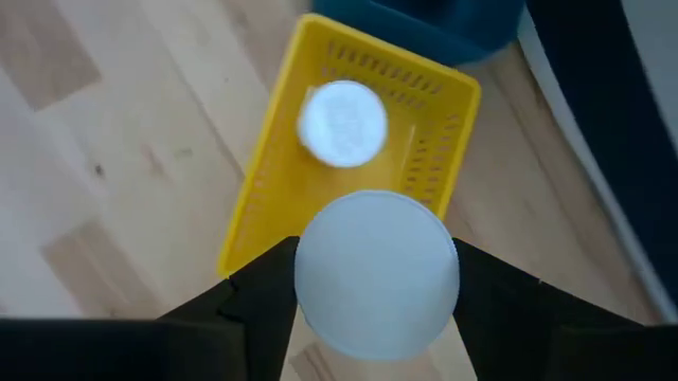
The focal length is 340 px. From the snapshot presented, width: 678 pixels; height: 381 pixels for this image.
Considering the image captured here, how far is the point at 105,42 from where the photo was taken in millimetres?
222

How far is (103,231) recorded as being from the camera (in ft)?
0.73

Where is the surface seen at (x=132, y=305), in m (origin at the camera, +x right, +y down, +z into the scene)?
(-0.136, 0.075, 0.226)

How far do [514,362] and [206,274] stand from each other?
209 millimetres

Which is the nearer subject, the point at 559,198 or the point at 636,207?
the point at 636,207

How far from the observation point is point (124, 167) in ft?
0.74

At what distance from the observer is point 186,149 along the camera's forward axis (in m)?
0.23

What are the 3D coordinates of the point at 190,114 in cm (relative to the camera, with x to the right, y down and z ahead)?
(-10.0, -5.2, 23.1)

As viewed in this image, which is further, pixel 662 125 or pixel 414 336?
pixel 662 125

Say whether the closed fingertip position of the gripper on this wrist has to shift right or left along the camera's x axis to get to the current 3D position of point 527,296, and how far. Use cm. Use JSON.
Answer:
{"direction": "right", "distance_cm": 2.6}

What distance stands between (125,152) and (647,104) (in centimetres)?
31.8

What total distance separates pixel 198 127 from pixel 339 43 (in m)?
0.11

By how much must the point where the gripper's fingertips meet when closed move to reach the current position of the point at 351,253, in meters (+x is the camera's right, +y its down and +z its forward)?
(-0.007, -0.002, -0.017)

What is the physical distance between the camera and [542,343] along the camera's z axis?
0.198ft

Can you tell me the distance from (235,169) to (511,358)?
20.4 cm

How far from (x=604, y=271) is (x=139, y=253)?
0.36 metres

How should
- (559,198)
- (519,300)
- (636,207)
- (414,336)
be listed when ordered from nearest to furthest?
(519,300)
(414,336)
(636,207)
(559,198)

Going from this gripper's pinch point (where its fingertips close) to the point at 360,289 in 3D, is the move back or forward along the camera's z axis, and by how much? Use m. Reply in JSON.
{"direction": "back", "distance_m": 0.019}

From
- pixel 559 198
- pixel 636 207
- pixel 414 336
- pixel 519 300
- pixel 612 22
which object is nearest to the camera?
pixel 519 300

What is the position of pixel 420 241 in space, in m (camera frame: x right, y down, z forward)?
(0.022, 0.013, 0.093)

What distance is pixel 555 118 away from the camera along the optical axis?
268mm

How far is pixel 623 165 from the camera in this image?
231mm

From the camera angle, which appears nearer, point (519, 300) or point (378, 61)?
point (519, 300)

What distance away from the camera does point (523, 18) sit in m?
0.25

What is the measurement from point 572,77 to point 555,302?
0.746 feet

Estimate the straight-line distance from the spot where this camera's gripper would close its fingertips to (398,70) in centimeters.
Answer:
13.9

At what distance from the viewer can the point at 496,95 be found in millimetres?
270
